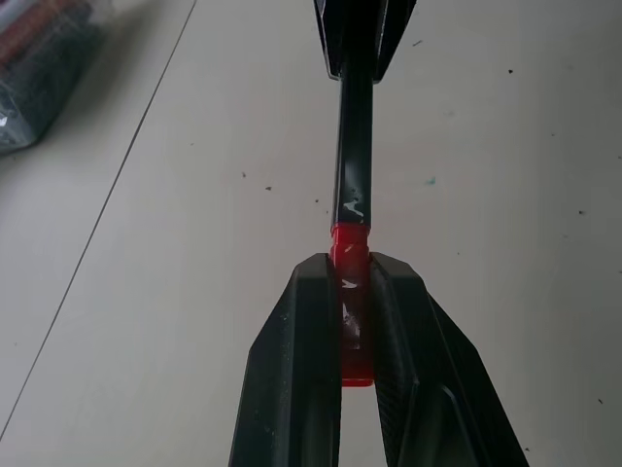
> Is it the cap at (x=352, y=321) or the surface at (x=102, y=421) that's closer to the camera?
the cap at (x=352, y=321)
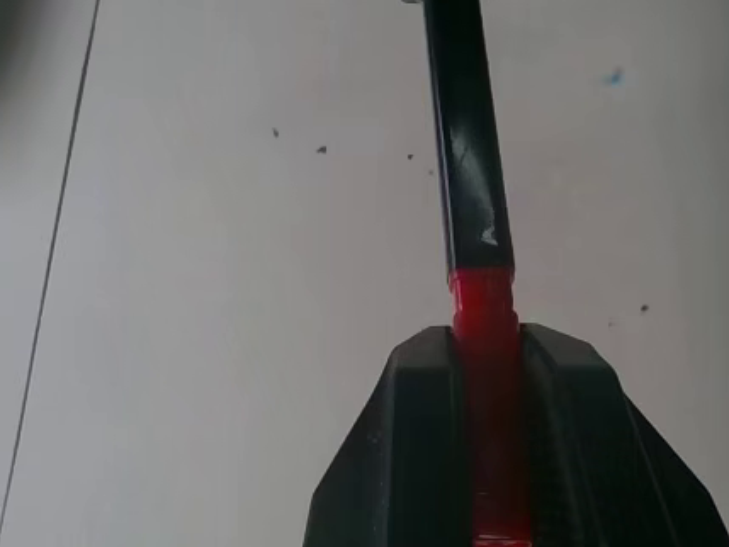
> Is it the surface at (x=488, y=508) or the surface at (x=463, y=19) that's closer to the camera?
the surface at (x=488, y=508)
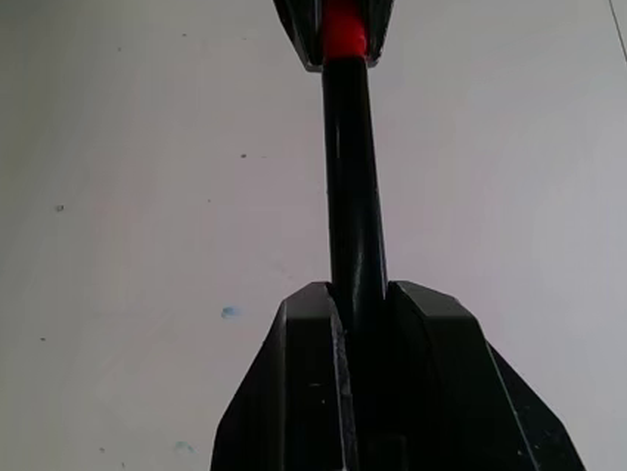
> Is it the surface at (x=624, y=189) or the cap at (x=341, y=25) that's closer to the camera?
the cap at (x=341, y=25)
